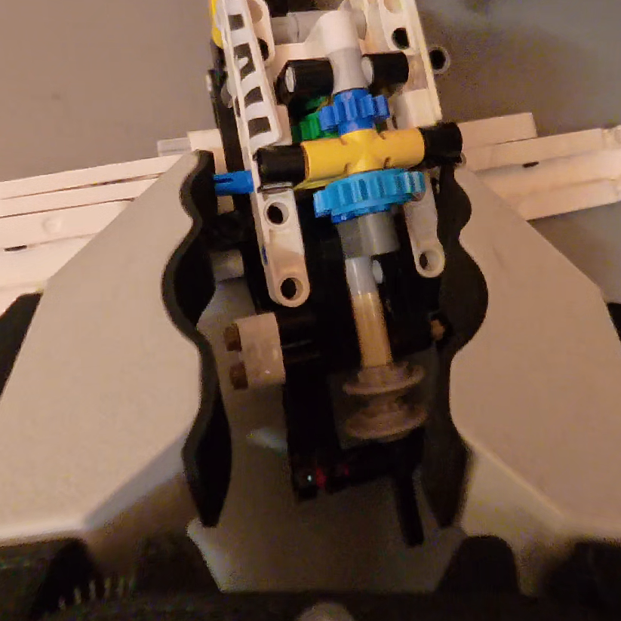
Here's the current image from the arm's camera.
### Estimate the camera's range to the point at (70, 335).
Roughly 8.8 centimeters from the viewpoint.

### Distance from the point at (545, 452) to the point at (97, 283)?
Roughly 6.9 centimeters.

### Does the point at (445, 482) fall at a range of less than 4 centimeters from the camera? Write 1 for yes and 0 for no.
0

